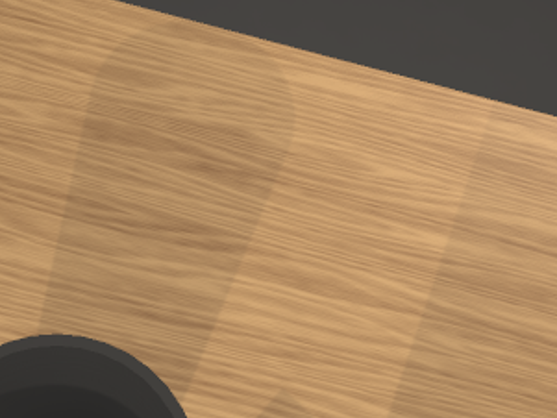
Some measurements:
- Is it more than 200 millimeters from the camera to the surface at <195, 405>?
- Yes.
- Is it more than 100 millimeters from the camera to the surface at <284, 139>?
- Yes.
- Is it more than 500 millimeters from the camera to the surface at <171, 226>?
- No.
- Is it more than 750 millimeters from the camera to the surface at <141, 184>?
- No.
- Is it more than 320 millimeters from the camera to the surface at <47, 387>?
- No.
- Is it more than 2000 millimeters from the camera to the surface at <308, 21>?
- No.
